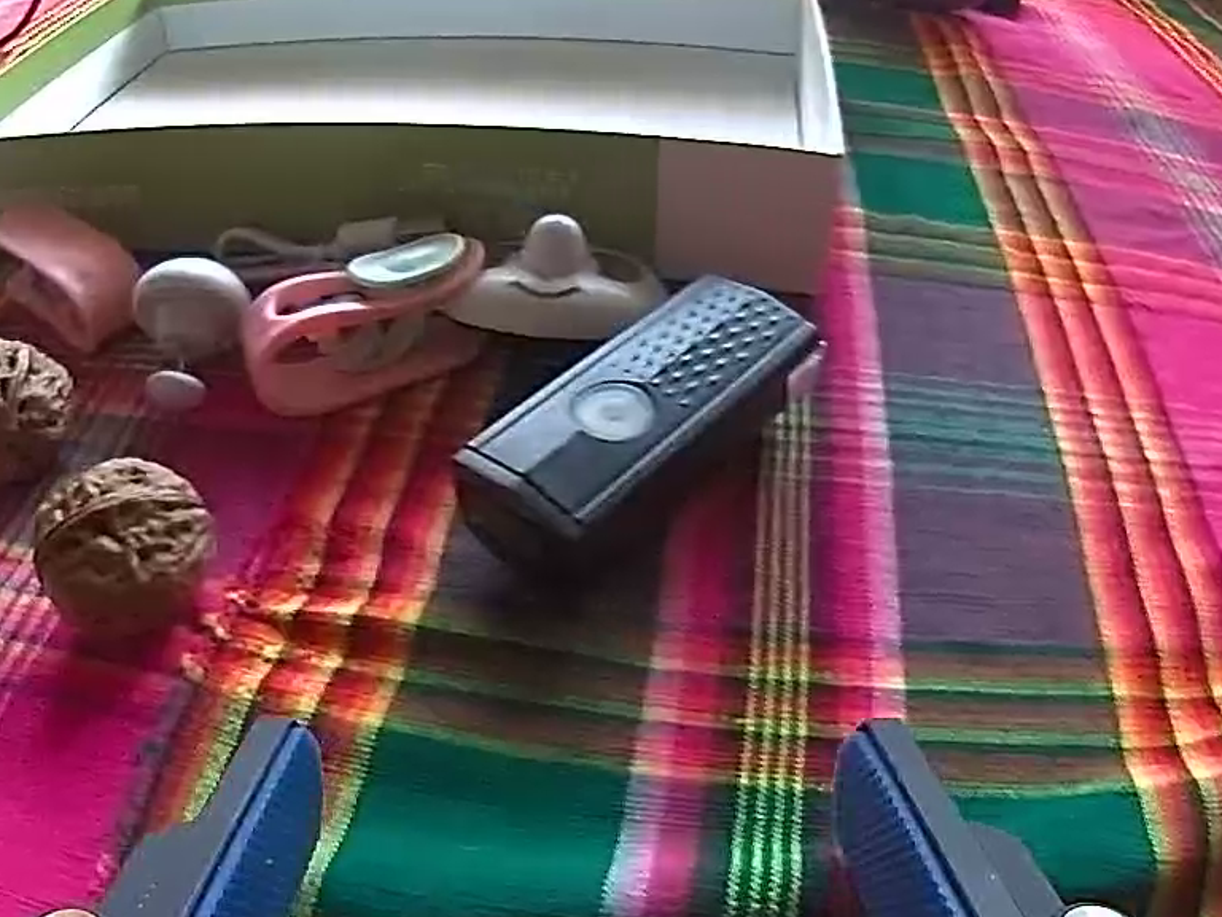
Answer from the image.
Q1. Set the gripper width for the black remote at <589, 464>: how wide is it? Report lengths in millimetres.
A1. 27 mm

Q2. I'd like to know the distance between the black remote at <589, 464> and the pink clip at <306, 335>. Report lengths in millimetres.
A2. 63 mm

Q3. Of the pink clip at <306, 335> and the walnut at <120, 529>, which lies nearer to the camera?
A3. the walnut

